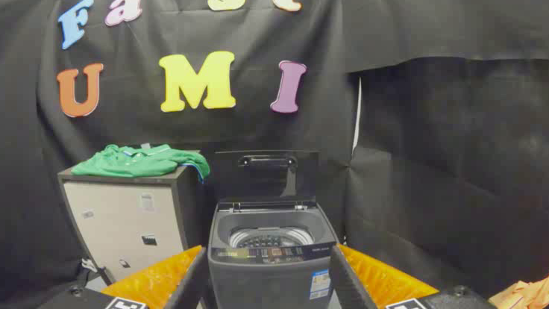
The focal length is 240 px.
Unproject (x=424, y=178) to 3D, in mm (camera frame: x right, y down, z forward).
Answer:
(549, 100, 751)

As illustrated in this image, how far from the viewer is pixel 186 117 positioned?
113.4 centimetres

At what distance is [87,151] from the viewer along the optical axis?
1048mm

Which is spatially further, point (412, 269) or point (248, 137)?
point (248, 137)

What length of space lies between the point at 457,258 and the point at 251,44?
137.6 centimetres

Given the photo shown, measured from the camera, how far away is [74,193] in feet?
1.68

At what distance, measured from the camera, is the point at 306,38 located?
1.10 m

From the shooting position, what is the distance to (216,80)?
3.648 feet

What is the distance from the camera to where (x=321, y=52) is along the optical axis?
1136 mm

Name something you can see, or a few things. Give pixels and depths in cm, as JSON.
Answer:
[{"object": "cabinet", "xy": [129, 222], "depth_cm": 55.9}, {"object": "washing machine", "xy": [272, 281], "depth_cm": 55.1}, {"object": "raised lid", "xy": [268, 177], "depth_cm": 92.2}]

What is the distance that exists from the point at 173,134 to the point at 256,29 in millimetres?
744

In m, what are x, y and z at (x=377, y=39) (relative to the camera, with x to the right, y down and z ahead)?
(0.430, -0.552, 0.822)

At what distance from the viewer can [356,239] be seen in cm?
113.7

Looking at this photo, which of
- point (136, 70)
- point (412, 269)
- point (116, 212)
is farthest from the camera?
point (136, 70)

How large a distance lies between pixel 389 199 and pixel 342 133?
46.8 centimetres

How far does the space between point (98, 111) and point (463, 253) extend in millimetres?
1776

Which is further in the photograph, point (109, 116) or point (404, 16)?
point (109, 116)

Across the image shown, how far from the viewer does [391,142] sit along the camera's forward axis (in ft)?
3.01
